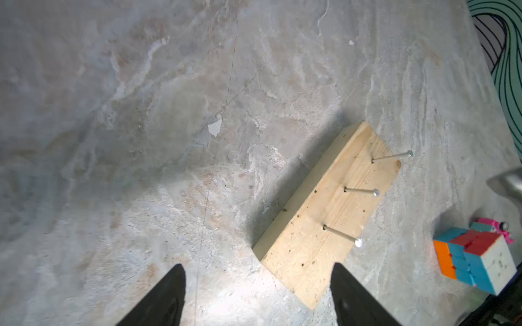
Give the horizontal offset in the image from the fingertips to the nail @ <408, 154>. In millimeters, please. Format: JSON Positive means right. Answer: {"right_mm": 182}
Q: lateral offset of the block @ <298, 250> from the end effector's fingertips. In millimeters, please. Format: JSON Count right as positive. Answer: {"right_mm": 42}
How far to go forward till I'm level with the block @ <298, 250>? In millimeters, please. Format: JSON Answer: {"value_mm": 70}
Estimate how much forward motion is left before the fingertips draw even with the colourful puzzle cube @ <474, 255>. In millimeters, please. Format: JSON Answer: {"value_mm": 104}
How far should the fingers shift up or down, in the wrist frame, to be in line with the nail @ <408, 154>? In millimeters, please. Format: JSON Use signs: + is up. Answer: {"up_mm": 1}
Sideways, where's the colourful puzzle cube @ <474, 255> compared to the fingertips? In millimeters, please. Format: JSON Positive means right. Answer: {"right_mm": 289}
In the direction the gripper is pointing, how far off is the nail @ <408, 154>? In millimeters, please. Format: JSON Answer: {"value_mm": 139}
